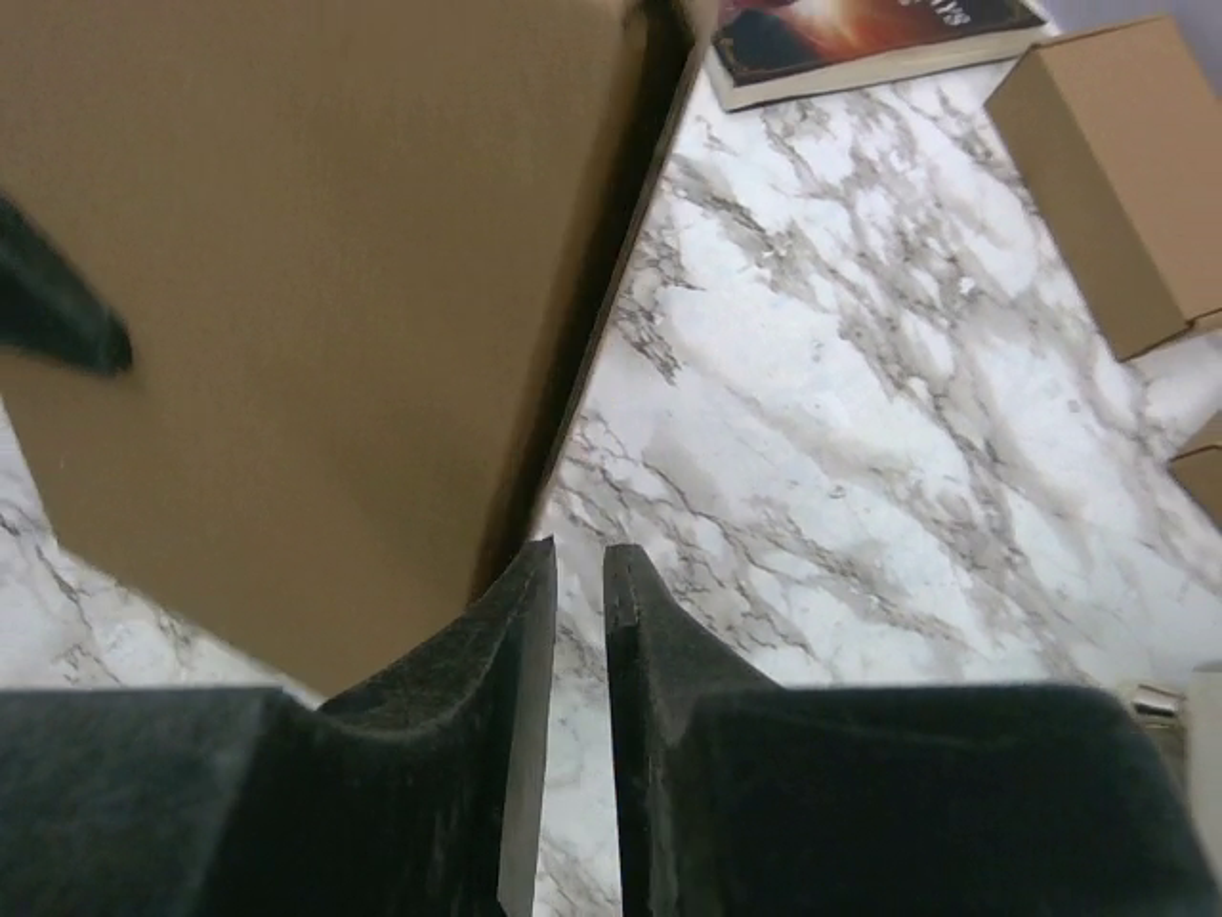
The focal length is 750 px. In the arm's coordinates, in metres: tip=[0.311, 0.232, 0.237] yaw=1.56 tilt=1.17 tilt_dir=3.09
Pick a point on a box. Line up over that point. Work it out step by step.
Box: at (1104, 115)
Going straight down, the gripper lands at: (546, 629)
Gap right in the picture ~ 0.299 m
Gap up in the picture ~ 0.271 m
Picture right, in the arm's axes = (cos(yaw), sin(yaw)) = (cos(1.56), sin(1.56)) = (0.011, 1.000)
Picture up, in the arm's axes = (-sin(yaw), cos(yaw)) = (-1.000, 0.011)
Move = gap right * picture right + gap up * picture up = 0.299 * (0.011, 1.000) + 0.271 * (-1.000, 0.011) = (-0.268, 0.302) m
Goal = tip + move = (0.311, 0.232) + (-0.268, 0.302) = (0.043, 0.534) m
Length of the move = sqrt((-0.268)**2 + 0.302**2) = 0.404 m
Already lined up (within 0.02 m)? 0.404 >= 0.02, so no
